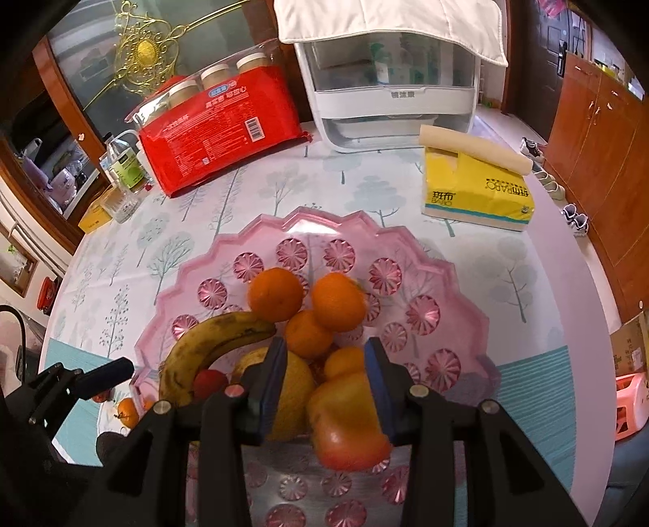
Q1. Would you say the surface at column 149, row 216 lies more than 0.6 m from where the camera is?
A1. no

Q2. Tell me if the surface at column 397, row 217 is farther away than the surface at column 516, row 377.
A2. yes

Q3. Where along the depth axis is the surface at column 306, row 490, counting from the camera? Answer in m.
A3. 0.132 m

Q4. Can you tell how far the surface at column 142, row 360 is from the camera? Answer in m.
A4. 0.165 m

